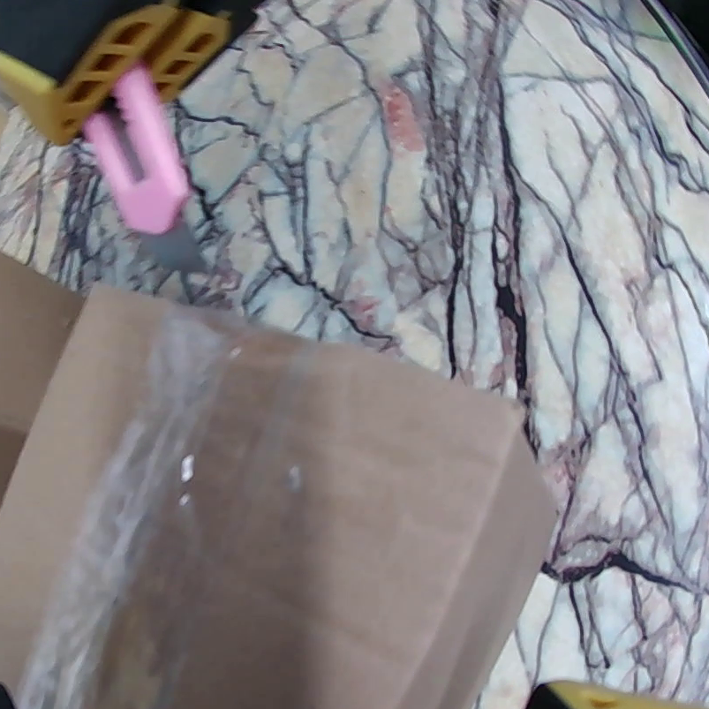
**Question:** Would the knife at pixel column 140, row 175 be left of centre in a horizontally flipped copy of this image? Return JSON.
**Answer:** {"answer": "no"}

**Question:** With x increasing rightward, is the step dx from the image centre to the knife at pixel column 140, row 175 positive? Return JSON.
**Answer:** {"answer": "no"}

